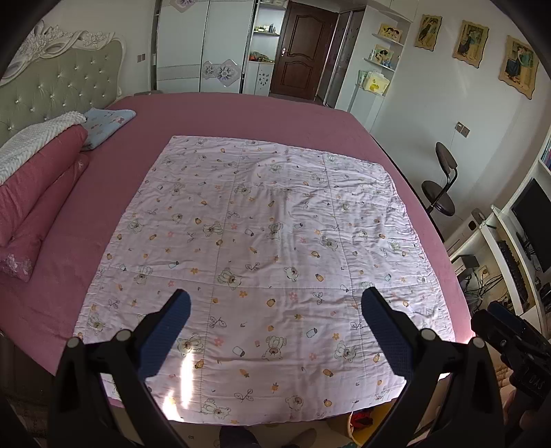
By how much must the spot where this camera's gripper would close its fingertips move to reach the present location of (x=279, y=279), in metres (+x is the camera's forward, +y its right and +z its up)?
(0.380, 0.010, -0.082)

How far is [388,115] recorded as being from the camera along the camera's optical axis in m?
2.272

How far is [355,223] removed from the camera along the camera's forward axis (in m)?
0.677

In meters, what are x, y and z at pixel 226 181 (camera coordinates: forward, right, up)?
(0.707, -0.170, 0.173)

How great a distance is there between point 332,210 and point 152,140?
88.5cm

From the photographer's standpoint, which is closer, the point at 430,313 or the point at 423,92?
the point at 430,313

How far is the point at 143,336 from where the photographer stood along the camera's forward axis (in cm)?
6.9

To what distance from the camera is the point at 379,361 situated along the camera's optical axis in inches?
15.31

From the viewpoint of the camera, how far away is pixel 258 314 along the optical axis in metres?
0.442

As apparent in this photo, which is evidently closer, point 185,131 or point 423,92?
point 185,131

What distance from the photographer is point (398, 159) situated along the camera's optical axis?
2.173m

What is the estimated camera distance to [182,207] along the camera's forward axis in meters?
0.605

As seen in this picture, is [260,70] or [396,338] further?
[260,70]

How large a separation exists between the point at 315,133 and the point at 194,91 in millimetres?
1987

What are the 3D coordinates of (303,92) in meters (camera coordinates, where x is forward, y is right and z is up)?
(3.521, 0.544, 2.751)

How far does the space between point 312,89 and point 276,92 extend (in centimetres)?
72.3

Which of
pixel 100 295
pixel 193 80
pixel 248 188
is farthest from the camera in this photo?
pixel 193 80

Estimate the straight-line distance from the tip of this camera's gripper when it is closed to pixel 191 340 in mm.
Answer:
354

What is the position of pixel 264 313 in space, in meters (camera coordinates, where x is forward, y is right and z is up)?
(0.447, -0.024, -0.182)

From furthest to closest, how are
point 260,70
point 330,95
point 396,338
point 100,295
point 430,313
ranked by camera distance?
1. point 330,95
2. point 260,70
3. point 430,313
4. point 100,295
5. point 396,338

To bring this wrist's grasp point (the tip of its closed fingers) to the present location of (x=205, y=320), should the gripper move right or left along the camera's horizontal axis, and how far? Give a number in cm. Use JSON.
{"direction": "left", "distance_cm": 15.1}

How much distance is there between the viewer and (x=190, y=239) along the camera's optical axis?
0.538 meters

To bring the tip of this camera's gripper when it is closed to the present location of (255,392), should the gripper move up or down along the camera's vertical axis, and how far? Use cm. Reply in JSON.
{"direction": "down", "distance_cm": 27.7}

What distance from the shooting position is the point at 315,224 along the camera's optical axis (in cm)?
64.7

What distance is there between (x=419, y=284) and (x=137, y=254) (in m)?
0.843

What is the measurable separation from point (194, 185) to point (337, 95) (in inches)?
118.00

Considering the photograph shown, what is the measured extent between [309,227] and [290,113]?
1029 mm
